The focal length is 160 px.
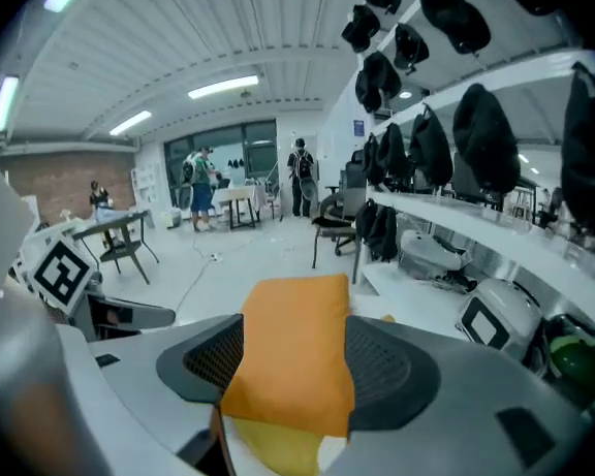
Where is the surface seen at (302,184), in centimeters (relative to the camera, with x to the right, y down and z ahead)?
(9.1, -104.2, 292.7)

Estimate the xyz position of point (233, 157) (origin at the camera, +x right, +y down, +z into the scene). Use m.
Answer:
(-1.619, -2.070, 3.563)

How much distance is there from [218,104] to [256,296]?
13.854 feet

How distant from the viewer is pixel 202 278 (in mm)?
1197

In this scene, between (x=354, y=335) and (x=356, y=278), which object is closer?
(x=354, y=335)

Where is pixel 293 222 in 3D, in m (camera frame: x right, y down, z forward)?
(-0.067, -0.282, 2.820)

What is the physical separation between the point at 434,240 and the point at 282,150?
132.53 inches

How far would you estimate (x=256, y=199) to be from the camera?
242.4 cm

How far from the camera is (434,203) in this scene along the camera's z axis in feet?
1.44

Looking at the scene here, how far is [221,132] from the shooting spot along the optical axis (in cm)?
331.7

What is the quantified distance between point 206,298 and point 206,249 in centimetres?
103.2

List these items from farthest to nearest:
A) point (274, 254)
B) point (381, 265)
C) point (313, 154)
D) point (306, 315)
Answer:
point (313, 154) > point (274, 254) > point (381, 265) > point (306, 315)

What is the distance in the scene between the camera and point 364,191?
4.145 ft

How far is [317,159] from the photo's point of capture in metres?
3.31

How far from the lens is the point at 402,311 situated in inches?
18.20

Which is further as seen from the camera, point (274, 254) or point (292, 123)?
point (292, 123)

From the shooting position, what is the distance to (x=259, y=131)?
3410 millimetres

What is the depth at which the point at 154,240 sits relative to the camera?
2.30 meters

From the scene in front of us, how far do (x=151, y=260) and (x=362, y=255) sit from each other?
2.32 meters

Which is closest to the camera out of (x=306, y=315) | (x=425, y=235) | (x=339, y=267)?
(x=306, y=315)

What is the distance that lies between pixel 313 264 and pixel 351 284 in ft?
1.20

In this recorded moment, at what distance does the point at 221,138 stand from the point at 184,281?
3.81 m

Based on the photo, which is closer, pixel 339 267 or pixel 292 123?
pixel 339 267
